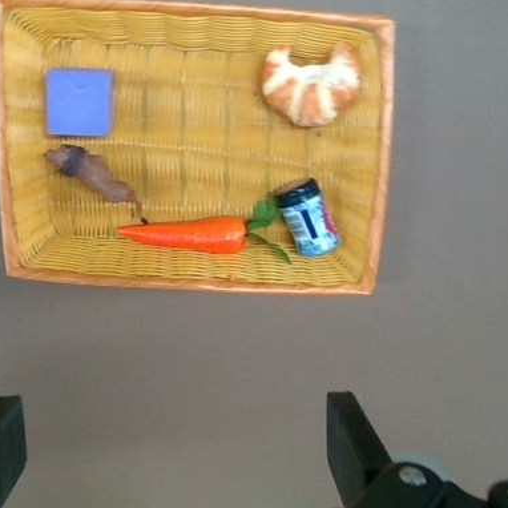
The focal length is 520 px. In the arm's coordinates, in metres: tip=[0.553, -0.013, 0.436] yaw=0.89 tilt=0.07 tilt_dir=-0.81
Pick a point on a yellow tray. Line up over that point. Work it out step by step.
Yellow tray: pixel (198, 144)
Going straight down, the gripper lands at: (201, 196)
Offset right in the image ≈ -0.002 m
Offset up in the image ≈ 0.060 m
Image right, in the arm's axes = (cos(yaw), sin(yaw)) = (cos(0.89), sin(0.89)) = (0.629, 0.777)
Image up, in the arm's axes = (-sin(yaw), cos(yaw)) = (-0.777, 0.629)
Move = offset right * image right + offset up * image up = -0.002 * (0.629, 0.777) + 0.060 * (-0.777, 0.629) = (-0.048, 0.036) m
Goal = tip + move = (0.553, -0.013) + (-0.048, 0.036) = (0.505, 0.023) m
Distance to move = sqrt((-0.048)^2 + 0.036^2) = 0.060 m
Lined up before the move (within 0.02 m)? 0.060 >= 0.02, so no
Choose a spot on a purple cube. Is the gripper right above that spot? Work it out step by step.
Purple cube: pixel (77, 92)
Going straight down, the gripper lands at: (201, 196)
Offset right in the image ≈ -0.117 m
Offset up in the image ≈ 0.115 m
Image right, in the arm's axes = (cos(yaw), sin(yaw)) = (cos(0.89), sin(0.89)) = (0.629, 0.777)
Image up, in the arm's axes = (-sin(yaw), cos(yaw)) = (-0.777, 0.629)
Move = offset right * image right + offset up * image up = -0.117 * (0.629, 0.777) + 0.115 * (-0.777, 0.629) = (-0.163, -0.019) m
Goal = tip + move = (0.553, -0.013) + (-0.163, -0.019) = (0.390, -0.032) m
Distance to move = sqrt((-0.163)^2 + (-0.019)^2) = 0.164 m
Lined up (within 0.02 m)? 0.164 >= 0.02, so no
